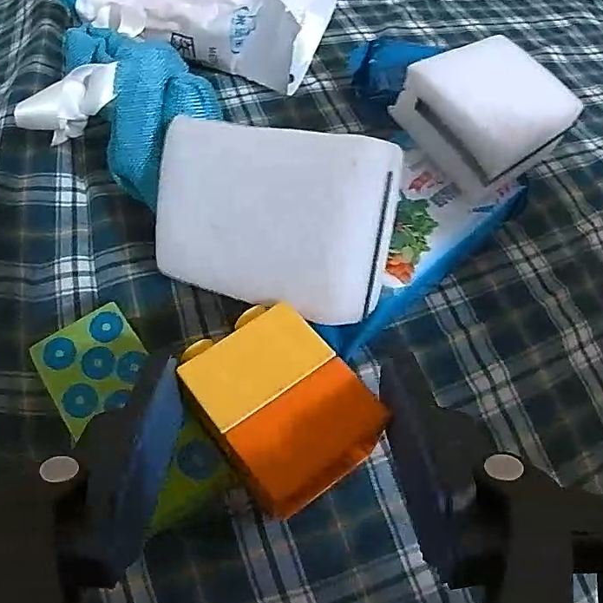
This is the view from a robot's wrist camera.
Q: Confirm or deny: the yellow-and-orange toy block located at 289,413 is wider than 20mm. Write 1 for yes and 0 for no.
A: 1
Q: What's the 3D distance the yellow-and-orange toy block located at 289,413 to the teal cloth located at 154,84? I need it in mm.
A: That's roughly 97mm.
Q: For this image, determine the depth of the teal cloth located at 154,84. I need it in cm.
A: Somewhere near 14.6cm.
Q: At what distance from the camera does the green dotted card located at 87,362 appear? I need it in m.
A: Its depth is about 0.131m.
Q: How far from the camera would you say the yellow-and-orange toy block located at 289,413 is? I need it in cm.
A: Looks like 10.6cm.
